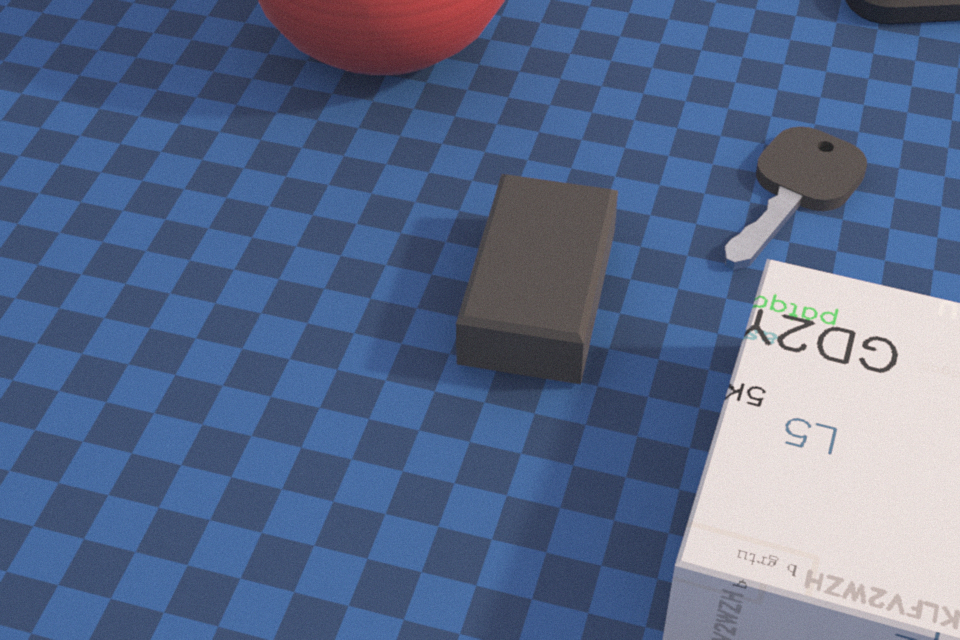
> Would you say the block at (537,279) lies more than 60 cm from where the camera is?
No.
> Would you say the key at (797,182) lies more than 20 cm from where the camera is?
Yes.
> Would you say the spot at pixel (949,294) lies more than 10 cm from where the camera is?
Yes.
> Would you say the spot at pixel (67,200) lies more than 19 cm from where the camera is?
Yes.
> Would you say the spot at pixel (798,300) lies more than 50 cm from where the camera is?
No.
